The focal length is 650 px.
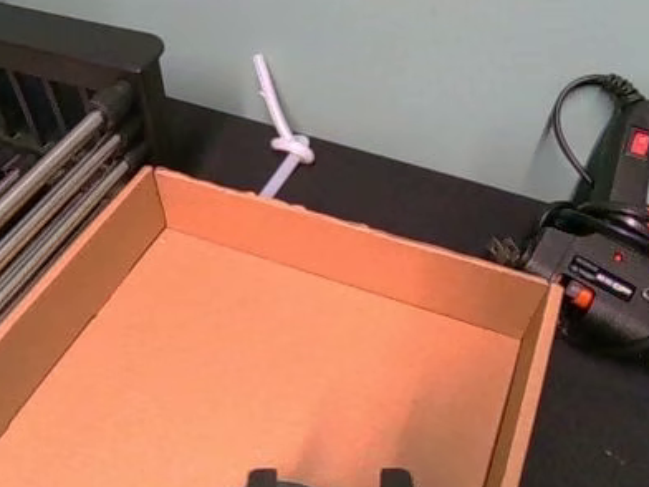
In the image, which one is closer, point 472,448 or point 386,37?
point 472,448

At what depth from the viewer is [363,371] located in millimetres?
282

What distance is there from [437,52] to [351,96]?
5.9 cm

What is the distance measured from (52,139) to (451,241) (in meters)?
0.23

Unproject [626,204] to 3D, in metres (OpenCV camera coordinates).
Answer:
(0.127, -0.016, 0.278)

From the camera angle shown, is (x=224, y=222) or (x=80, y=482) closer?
(x=80, y=482)

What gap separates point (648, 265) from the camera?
10.83 inches

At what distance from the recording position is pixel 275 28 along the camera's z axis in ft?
1.23

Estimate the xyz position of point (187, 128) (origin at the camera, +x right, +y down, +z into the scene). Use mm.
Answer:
(-86, -71, 413)

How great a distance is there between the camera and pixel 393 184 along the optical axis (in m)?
0.37

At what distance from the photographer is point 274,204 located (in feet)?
0.99

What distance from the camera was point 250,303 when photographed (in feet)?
1.01

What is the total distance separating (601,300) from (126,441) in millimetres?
205

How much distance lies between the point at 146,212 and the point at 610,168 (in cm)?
21.7

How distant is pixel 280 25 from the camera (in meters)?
0.37

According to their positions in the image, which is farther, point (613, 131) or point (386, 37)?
point (386, 37)

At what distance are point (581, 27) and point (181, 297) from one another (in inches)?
8.74

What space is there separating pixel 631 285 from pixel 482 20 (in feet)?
0.47

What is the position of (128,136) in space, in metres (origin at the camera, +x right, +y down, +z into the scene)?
(-0.092, -0.050, 0.307)

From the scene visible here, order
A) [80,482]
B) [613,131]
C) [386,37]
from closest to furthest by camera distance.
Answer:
[80,482], [613,131], [386,37]

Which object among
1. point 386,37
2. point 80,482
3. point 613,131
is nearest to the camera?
point 80,482

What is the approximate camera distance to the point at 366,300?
12.20 inches

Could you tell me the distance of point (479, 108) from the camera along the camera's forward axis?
1.152 ft
